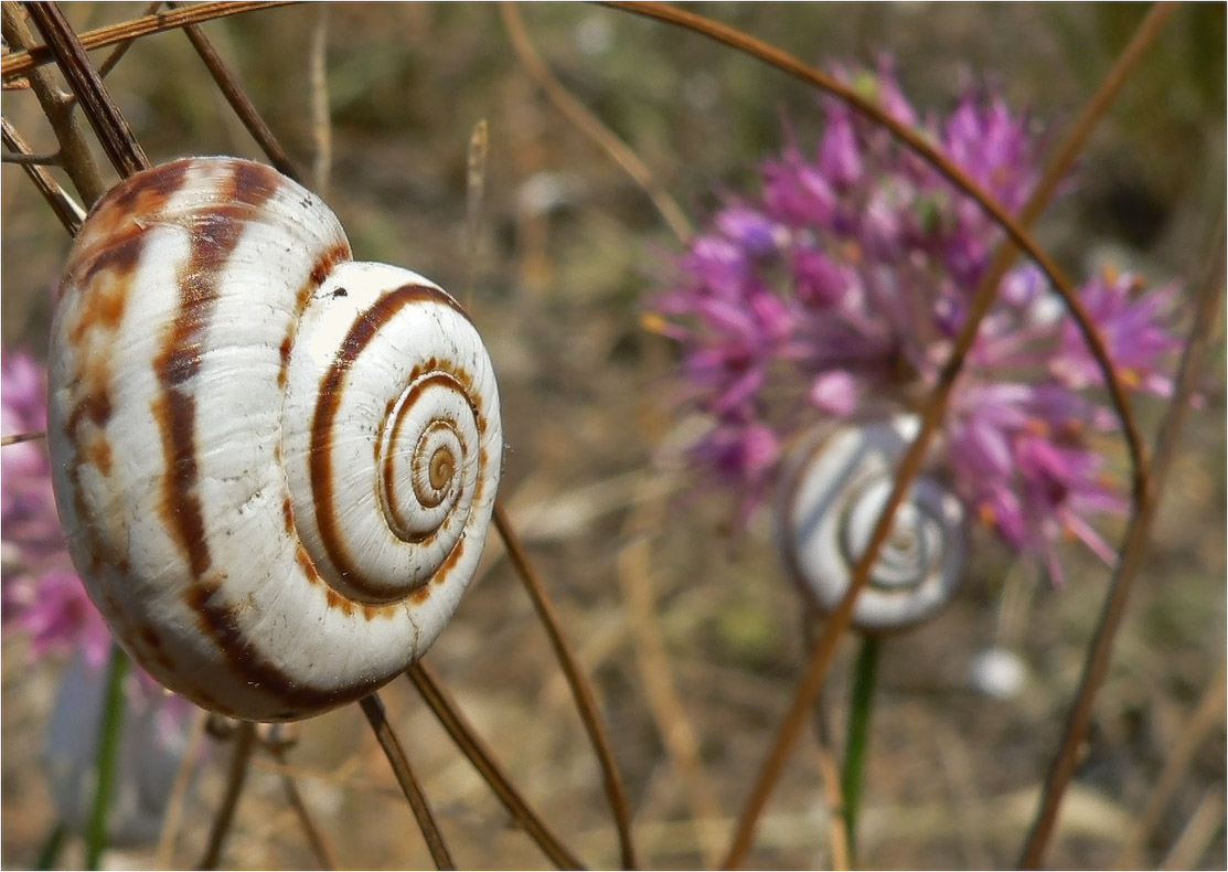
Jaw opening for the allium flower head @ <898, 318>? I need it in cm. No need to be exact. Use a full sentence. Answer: The real width of the allium flower head @ <898, 318> is roughly 3 cm.
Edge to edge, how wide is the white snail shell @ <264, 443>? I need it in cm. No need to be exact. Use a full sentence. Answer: From the image, the width of the white snail shell @ <264, 443> is estimated at 2 cm.
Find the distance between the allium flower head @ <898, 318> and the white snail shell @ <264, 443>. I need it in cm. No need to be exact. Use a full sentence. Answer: The actual distance between the allium flower head @ <898, 318> and the white snail shell @ <264, 443> is close to 6 cm.
